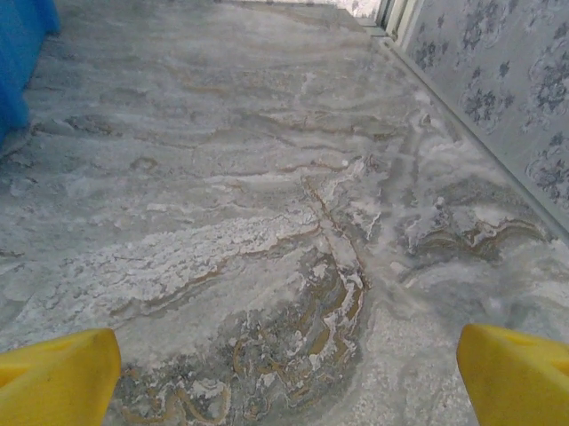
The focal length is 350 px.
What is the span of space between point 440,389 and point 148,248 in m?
0.142

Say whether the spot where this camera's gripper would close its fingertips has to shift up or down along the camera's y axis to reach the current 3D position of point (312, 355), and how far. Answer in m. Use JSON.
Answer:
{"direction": "down", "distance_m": 0.023}

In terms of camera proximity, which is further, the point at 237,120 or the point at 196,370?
the point at 237,120

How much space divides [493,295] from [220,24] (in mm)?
338

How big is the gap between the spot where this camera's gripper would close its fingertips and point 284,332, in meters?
0.056

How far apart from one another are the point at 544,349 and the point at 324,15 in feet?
1.371

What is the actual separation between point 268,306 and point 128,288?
6.2 cm

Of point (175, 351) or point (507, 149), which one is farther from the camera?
point (507, 149)

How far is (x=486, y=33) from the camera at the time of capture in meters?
0.348

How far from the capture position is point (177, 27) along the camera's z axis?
0.332 meters

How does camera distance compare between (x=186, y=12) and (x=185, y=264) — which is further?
(x=186, y=12)

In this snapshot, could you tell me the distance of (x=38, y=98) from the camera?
0.764 ft

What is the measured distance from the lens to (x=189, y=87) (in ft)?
0.869

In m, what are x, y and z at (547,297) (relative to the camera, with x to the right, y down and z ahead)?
(0.133, 0.043, 0.175)

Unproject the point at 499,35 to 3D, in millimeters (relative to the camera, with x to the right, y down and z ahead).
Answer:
(208, -174, 335)

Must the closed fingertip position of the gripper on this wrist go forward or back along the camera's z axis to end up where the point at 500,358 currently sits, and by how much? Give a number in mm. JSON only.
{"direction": "back", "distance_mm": 17}

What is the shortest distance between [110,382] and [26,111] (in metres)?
0.195

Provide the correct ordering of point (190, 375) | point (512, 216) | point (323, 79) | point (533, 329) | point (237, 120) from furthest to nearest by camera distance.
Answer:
point (323, 79) > point (237, 120) > point (512, 216) > point (533, 329) > point (190, 375)

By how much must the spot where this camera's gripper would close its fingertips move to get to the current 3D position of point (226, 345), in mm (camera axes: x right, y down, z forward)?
(-25, 19, 47)

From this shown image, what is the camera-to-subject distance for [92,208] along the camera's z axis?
179 mm

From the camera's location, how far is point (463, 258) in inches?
7.30

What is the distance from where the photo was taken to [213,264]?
0.542 ft

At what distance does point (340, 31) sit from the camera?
0.374m

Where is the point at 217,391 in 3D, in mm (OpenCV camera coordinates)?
(-26, 67, 129)

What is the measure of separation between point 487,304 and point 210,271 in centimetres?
13.5

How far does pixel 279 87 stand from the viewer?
0.280m

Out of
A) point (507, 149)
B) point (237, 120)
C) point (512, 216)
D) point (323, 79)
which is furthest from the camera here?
point (507, 149)
